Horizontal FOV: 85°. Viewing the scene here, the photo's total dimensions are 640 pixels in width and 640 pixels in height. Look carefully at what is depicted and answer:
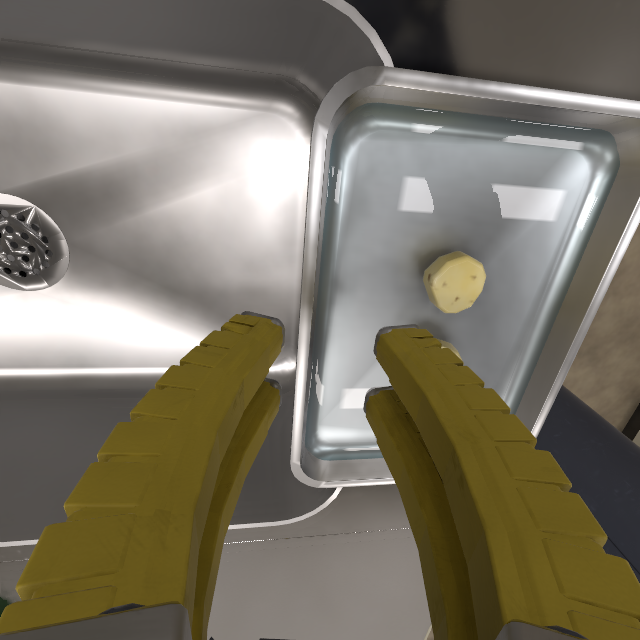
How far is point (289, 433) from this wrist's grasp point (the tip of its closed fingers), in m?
0.211

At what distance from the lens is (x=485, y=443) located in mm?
84

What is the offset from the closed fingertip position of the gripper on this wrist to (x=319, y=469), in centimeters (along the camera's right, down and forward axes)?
(-0.3, 7.3, 7.4)

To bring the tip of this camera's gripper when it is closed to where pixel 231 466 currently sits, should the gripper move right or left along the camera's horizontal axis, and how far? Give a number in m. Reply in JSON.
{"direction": "left", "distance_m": 0.031}

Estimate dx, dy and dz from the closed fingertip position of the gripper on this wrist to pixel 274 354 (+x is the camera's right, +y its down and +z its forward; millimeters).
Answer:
(-20, -9, -15)

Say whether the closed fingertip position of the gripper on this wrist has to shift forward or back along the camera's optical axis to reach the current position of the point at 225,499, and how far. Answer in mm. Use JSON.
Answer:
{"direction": "back", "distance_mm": 46}

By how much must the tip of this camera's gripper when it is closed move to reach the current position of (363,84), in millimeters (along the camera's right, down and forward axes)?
(13, -106, -21)

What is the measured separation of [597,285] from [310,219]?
152mm

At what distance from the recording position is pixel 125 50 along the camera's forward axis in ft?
0.733

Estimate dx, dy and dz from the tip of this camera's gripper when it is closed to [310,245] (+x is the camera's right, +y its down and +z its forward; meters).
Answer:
(-0.007, -0.053, 0.002)

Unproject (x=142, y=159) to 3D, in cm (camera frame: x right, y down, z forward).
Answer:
(-14.9, -13.5, 29.1)

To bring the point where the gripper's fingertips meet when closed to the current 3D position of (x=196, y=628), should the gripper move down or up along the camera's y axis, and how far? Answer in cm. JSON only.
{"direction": "down", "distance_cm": 4.2}

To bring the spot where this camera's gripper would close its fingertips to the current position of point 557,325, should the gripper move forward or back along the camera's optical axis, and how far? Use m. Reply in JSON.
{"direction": "forward", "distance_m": 0.053}

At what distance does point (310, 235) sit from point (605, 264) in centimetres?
15.0

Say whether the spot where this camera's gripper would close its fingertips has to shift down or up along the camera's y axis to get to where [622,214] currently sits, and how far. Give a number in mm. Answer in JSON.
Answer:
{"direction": "up", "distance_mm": 72}

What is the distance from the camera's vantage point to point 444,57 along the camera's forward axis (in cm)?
14.3

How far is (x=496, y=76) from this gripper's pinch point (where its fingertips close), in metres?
0.145

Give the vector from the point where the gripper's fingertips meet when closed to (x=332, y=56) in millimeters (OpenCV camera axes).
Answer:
(4, -155, 31)

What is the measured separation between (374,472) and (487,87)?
209 mm

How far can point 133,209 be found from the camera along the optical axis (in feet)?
1.007
